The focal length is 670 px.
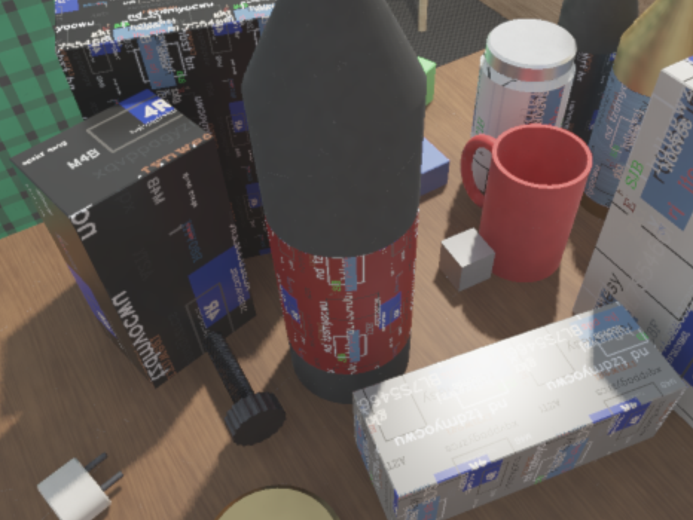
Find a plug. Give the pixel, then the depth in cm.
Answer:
[76,492], 41.6 cm

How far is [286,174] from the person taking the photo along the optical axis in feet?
1.05

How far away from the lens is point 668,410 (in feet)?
1.36

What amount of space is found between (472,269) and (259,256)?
17.7 cm

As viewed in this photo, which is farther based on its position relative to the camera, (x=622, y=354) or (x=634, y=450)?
(x=634, y=450)

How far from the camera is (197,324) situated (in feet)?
1.57

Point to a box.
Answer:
(143, 229)

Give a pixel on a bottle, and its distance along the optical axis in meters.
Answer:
(339, 167), 0.308 meters

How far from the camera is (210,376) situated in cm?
49.0

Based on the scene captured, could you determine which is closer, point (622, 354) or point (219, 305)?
point (622, 354)

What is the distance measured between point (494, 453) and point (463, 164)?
261mm

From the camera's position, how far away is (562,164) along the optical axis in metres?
0.52

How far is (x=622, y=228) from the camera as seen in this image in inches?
16.98

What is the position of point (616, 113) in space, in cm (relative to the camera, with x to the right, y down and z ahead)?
(20.6, -11.1, 51.4)

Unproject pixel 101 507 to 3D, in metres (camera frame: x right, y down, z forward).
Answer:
(-0.153, 0.155, 0.418)

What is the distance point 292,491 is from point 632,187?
0.28 m

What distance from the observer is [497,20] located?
95.38 inches

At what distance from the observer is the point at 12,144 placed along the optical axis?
91.2 centimetres

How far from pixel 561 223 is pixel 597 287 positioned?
53mm
